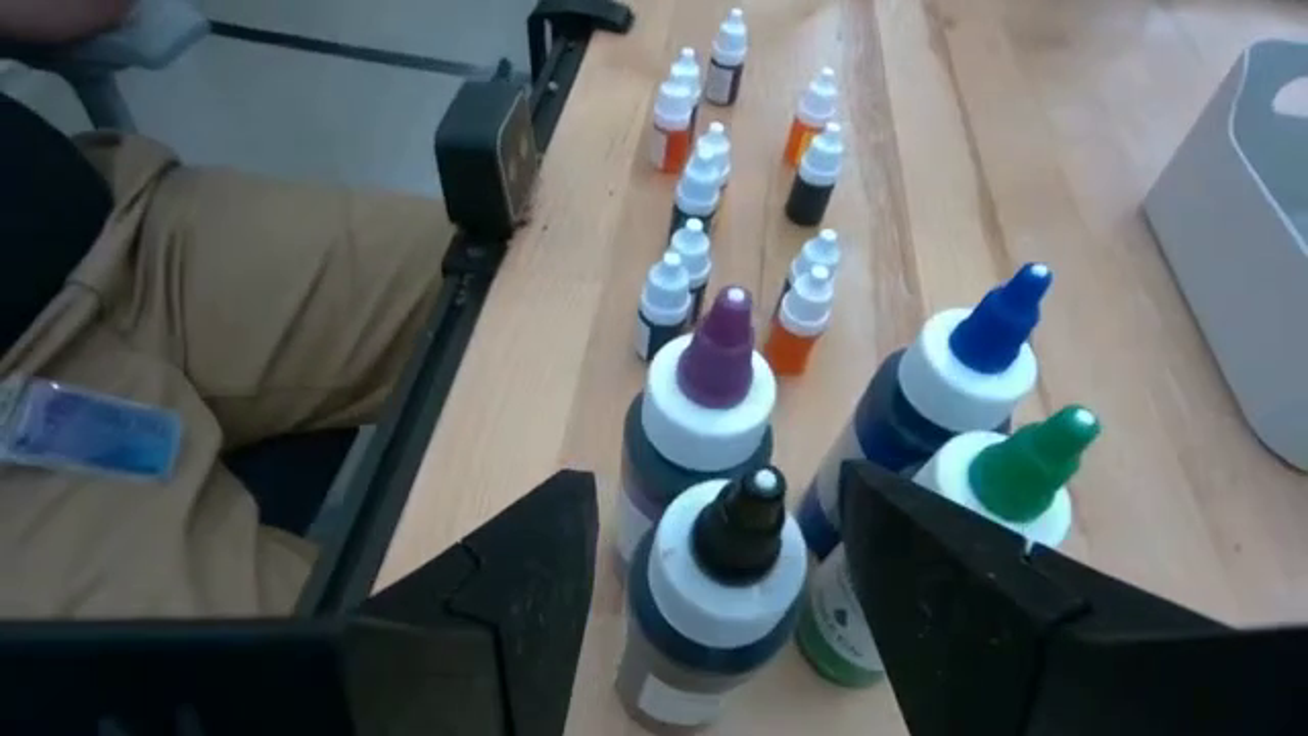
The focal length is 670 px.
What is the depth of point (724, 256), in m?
0.30
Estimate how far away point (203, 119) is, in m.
1.61
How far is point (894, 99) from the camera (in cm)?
39.7
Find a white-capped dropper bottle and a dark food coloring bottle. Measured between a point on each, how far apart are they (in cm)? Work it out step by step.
White-capped dropper bottle: at (665, 295), depth ~ 23.5 cm
Dark food coloring bottle: at (716, 585), depth ~ 10.7 cm
Offset across the image ~ 6.2 cm
Depth offset = 23.5 - 10.7 = 12.8 cm
Distance = sqrt(offset across the image**2 + depth offset**2) = sqrt(6.2**2 + 12.8**2) = 14.2 cm
